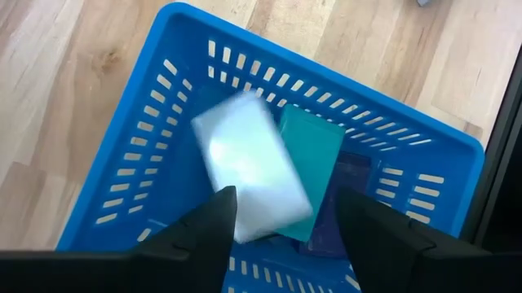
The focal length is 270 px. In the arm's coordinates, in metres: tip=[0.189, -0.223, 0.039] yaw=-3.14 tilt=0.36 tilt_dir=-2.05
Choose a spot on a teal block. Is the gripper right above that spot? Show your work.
Teal block: pixel (314, 159)
Spot straight below the gripper: (282, 190)
Gap right in the picture ≈ 0.019 m
Gap up in the picture ≈ 0.013 m
Picture right, in the arm's axes = (cos(yaw), sin(yaw)) = (cos(-3.14), sin(-3.14)) = (-1.000, -0.002)
Picture up, in the arm's axes = (-sin(yaw), cos(yaw)) = (0.002, -1.000)
Move = gap right · picture right + gap up · picture up = 0.019 · (-1.000, -0.002) + 0.013 · (0.002, -1.000) = (-0.019, -0.013) m
Goal = tip + move = (0.189, -0.223) + (-0.019, -0.013) = (0.170, -0.236) m
Length of the move = √((-0.019)² + (-0.013)²) = 0.023 m
Lined up (within 0.02 m)? 0.023 ≥ 0.02, so no
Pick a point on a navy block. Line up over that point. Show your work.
Navy block: pixel (329, 226)
Spot straight below the gripper: (282, 190)
Gap right in the picture ≈ 0.034 m
Gap up in the picture ≈ -0.026 m
Picture right, in the arm's axes = (cos(yaw), sin(yaw)) = (cos(-3.14), sin(-3.14)) = (-1.000, -0.002)
Picture up, in the arm's axes = (-sin(yaw), cos(yaw)) = (0.002, -1.000)
Move = gap right · picture right + gap up · picture up = 0.034 · (-1.000, -0.002) + (-0.026) · (0.002, -1.000) = (-0.034, 0.026) m
Goal = tip + move = (0.189, -0.223) + (-0.034, 0.026) = (0.155, -0.197) m
Length of the move = √((-0.034)² + 0.026²) = 0.043 m
Lined up before moving (within 0.02 m)? 0.043 ≥ 0.02, so no
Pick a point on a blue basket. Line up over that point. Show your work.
Blue basket: pixel (122, 155)
Spot straight below the gripper: (282, 190)
Gap right in the picture ≈ -0.066 m
Gap up in the picture ≈ 0.017 m
Picture right, in the arm's axes = (cos(yaw), sin(yaw)) = (cos(-3.14), sin(-3.14)) = (-1.000, -0.002)
Picture up, in the arm's axes = (-sin(yaw), cos(yaw)) = (0.002, -1.000)
Move = gap right · picture right + gap up · picture up = -0.066 · (-1.000, -0.002) + 0.017 · (0.002, -1.000) = (0.066, -0.017) m
Goal = tip + move = (0.189, -0.223) + (0.066, -0.017) = (0.255, -0.240) m
Length of the move = √(0.066² + (-0.017)²) = 0.068 m
Lined up before moving (within 0.02 m)? 0.068 ≥ 0.02, so no
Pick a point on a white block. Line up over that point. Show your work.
White block: pixel (248, 176)
Spot straight below the gripper: (282, 190)
Gap right in the picture ≈ -0.015 m
Gap up in the picture ≈ 0.007 m
Picture right, in the arm's axes = (cos(yaw), sin(yaw)) = (cos(-3.14), sin(-3.14)) = (-1.000, -0.002)
Picture up, in the arm's axes = (-sin(yaw), cos(yaw)) = (0.002, -1.000)
Move = gap right · picture right + gap up · picture up = -0.015 · (-1.000, -0.002) + 0.007 · (0.002, -1.000) = (0.015, -0.007) m
Goal = tip + move = (0.189, -0.223) + (0.015, -0.007) = (0.204, -0.230) m
Length of the move = √(0.015² + (-0.007)²) = 0.017 m
Lined up before moving (within 0.02 m)? 0.017 < 0.02, so yes
